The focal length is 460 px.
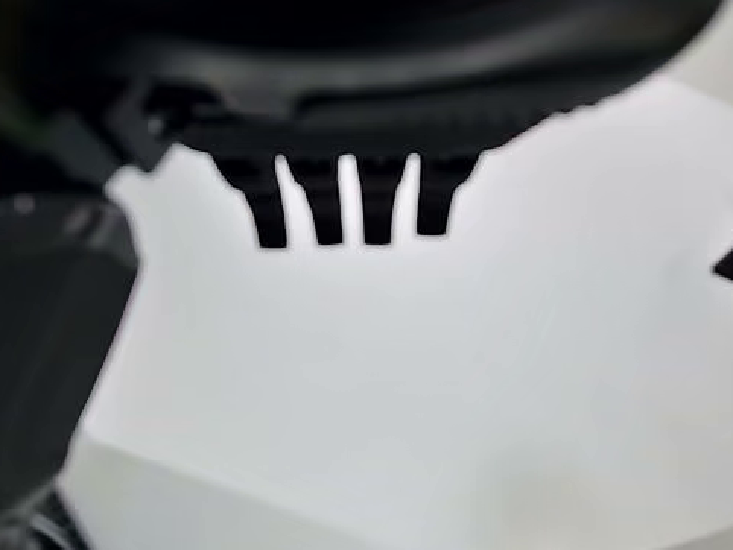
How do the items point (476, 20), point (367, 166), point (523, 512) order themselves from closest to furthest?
point (476, 20)
point (367, 166)
point (523, 512)

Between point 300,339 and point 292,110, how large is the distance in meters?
0.64

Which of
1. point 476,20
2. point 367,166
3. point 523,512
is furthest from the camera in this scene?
point 523,512

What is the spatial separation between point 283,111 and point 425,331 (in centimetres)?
65.8

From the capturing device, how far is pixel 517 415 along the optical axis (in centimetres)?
67.9

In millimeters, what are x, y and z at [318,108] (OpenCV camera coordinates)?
(-7, -23, 62)

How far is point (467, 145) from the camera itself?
0.250ft

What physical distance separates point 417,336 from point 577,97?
2.140 ft

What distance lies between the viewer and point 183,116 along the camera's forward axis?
6.5cm

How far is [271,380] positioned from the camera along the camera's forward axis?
66.1cm

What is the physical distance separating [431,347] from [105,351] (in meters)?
0.65

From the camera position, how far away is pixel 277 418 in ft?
2.13

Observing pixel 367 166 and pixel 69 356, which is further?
pixel 367 166

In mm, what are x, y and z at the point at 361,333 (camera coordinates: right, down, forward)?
(-8, 88, 693)

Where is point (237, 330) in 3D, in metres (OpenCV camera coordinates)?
(-0.190, 0.081, 0.679)

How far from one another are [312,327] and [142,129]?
0.64 meters

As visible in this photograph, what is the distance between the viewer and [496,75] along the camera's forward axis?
0.06 meters

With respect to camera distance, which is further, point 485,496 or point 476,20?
point 485,496

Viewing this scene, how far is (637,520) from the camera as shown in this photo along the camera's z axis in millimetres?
658

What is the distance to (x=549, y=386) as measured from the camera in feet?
2.29

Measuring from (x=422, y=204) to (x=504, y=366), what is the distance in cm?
62.4

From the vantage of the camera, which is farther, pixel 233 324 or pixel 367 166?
pixel 233 324

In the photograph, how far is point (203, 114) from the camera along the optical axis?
0.07 meters
